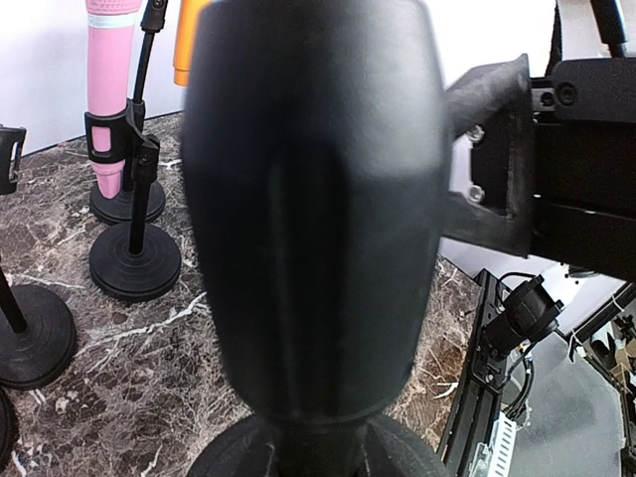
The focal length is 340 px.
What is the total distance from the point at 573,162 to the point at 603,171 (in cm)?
1.1

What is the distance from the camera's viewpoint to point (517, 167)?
0.095m

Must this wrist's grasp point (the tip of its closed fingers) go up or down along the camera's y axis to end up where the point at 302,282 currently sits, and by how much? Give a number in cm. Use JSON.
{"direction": "up", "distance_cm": 4.9}

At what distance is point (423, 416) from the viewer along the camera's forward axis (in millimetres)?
362

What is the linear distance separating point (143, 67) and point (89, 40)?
0.140m

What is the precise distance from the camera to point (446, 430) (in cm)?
35.6

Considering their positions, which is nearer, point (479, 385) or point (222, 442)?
point (222, 442)

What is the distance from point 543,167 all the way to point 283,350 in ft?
0.349

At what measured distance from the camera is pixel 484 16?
1.543ft

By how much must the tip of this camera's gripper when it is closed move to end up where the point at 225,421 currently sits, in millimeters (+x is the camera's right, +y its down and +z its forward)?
(-82, 116, 189)

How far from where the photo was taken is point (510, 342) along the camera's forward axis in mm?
450

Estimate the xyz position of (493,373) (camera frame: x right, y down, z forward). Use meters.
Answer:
(0.280, 0.203, 0.441)

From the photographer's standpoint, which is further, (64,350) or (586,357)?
(586,357)

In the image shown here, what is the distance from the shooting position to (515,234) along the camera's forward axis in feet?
0.331

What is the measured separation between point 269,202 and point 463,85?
0.230 feet

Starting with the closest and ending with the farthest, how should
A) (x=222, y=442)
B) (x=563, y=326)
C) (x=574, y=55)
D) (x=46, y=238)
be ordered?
(x=222, y=442) < (x=46, y=238) < (x=574, y=55) < (x=563, y=326)

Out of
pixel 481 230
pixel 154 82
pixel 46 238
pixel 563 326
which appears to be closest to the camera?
pixel 481 230

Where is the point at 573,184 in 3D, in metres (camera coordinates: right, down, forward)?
(0.088, -0.019, 0.089)

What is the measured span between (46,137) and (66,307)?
1.137 ft

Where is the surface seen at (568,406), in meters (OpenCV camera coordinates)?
(0.487, 0.314, 0.457)

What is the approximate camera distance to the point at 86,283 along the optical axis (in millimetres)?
317

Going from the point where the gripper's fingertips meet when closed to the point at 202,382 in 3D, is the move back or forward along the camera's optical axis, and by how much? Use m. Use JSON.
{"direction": "forward", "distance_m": 0.209}

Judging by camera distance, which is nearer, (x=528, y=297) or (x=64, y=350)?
(x=64, y=350)

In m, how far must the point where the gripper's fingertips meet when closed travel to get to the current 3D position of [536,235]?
0.095

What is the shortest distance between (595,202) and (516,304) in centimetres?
41.0

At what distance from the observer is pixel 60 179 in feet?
1.301

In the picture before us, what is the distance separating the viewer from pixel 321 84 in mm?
34
